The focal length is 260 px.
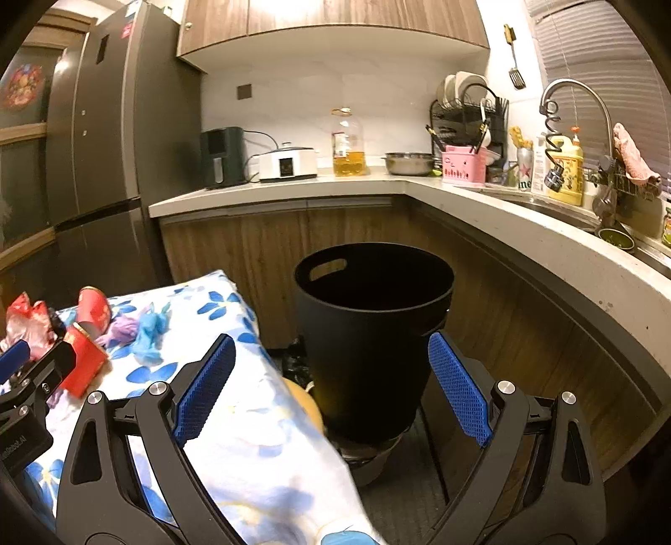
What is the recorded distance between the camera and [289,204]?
84.3cm

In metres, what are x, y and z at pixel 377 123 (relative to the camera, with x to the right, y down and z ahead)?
(0.247, -0.780, 1.215)

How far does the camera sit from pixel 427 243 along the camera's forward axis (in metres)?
0.706

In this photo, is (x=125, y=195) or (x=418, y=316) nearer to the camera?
(x=418, y=316)

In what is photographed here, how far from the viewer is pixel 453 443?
0.494 m

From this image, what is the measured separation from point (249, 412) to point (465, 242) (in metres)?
0.489

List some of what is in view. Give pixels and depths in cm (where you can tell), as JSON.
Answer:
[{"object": "black bin", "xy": [373, 330], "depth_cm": 25.3}, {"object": "air fryer", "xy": [222, 154], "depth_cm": 103.9}, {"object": "sink tap", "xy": [606, 113]}, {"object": "kitchen counter", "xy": [293, 188], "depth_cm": 80.7}, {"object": "oil bottle", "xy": [347, 142], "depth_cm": 105.9}]

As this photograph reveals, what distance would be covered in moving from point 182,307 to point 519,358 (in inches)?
22.69

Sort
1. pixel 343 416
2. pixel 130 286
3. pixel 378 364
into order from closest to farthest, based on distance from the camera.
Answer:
pixel 378 364 < pixel 343 416 < pixel 130 286

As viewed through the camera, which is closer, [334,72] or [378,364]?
[378,364]

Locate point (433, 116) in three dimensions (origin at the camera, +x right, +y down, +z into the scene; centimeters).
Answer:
(57.0, -84.0, 117.0)

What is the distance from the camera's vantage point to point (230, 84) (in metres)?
1.090

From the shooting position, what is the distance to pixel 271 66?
1.064 m

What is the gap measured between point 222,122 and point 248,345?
4.435 ft

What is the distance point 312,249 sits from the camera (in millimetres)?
903

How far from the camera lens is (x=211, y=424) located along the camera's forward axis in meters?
0.194

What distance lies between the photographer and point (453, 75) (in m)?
0.835

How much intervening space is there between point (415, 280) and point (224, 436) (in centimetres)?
36.2
